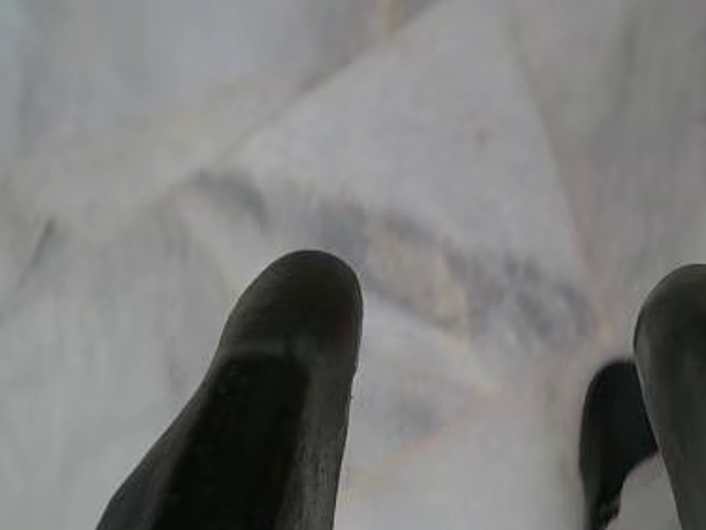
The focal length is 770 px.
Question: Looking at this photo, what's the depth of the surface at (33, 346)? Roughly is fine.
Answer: Depth: 78 cm.

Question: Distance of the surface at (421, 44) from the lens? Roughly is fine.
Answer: The surface at (421, 44) sits about 70 cm away.

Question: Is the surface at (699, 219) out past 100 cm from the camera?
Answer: no

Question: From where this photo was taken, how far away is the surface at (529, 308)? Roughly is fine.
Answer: The depth is 65 cm.

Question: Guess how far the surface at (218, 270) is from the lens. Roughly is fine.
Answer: I'd estimate 73 cm.

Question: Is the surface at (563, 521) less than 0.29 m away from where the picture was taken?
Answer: no

